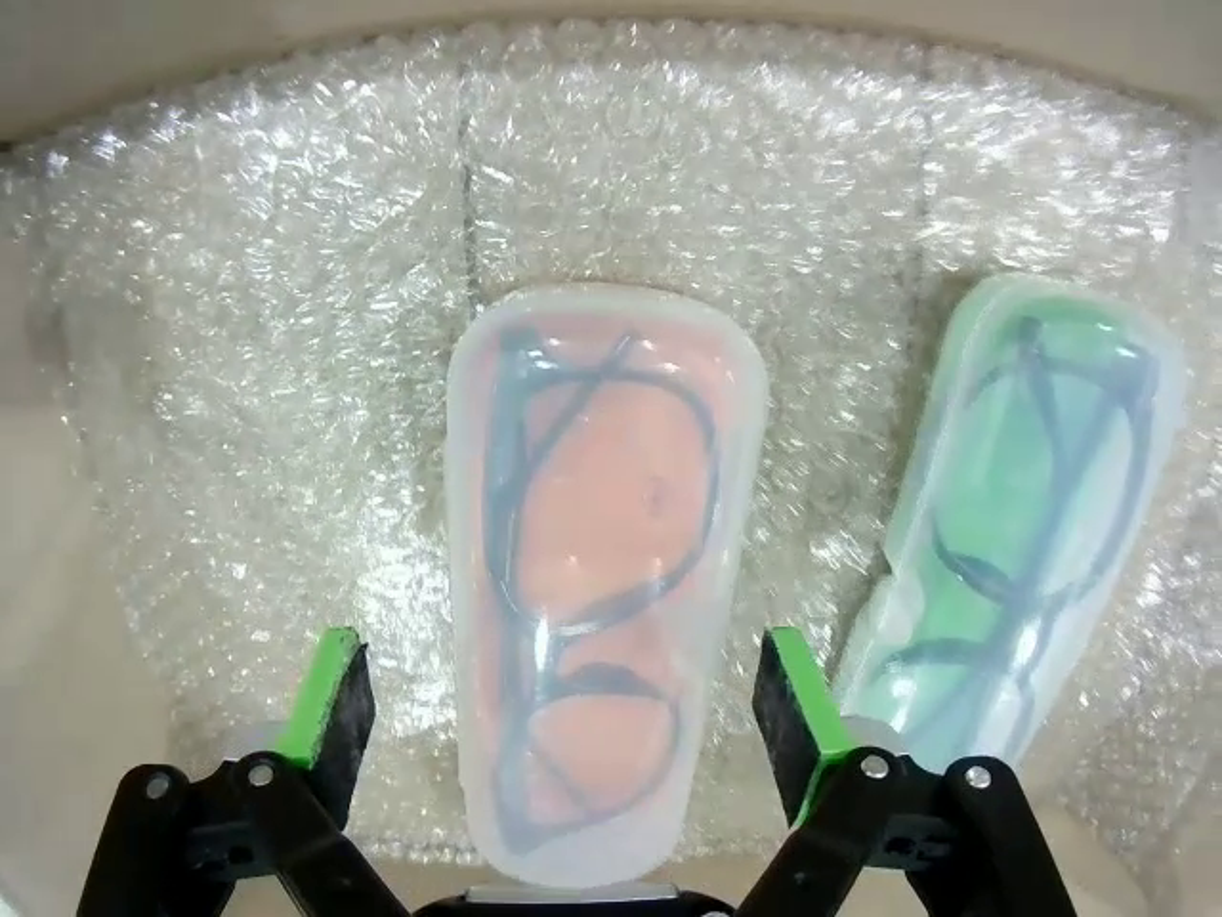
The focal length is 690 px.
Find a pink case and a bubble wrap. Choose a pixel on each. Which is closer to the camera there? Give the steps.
Pink case: at (602, 629), depth ≈ 17.4 cm
Bubble wrap: at (249, 344), depth ≈ 14.6 cm
Compare the depths: 14.6 < 17.4
Closer to the camera: bubble wrap
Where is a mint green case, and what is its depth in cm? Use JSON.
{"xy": [1032, 518], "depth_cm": 13.6}
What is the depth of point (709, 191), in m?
0.133
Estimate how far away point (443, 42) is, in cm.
11.2
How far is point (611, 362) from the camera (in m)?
0.146
